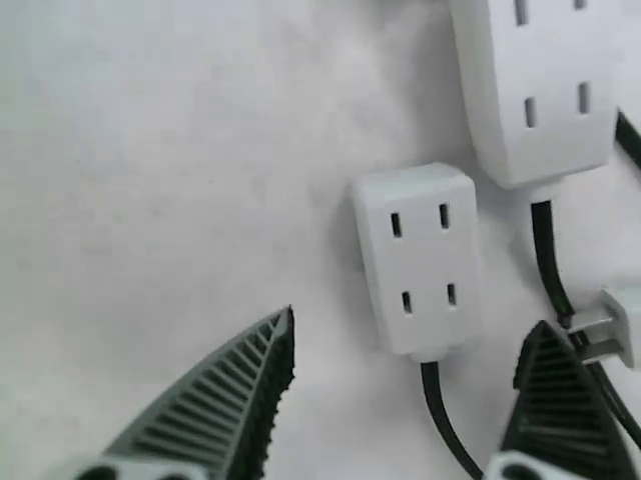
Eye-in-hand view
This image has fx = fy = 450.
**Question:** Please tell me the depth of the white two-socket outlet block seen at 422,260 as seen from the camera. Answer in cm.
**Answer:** 11.5 cm

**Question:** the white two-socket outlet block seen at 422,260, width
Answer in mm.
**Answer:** 29 mm

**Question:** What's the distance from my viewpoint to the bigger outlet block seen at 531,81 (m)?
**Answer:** 0.100 m

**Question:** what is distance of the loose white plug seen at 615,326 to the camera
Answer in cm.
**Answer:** 12.2 cm

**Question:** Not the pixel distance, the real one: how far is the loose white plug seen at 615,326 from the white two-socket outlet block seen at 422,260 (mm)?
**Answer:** 57 mm

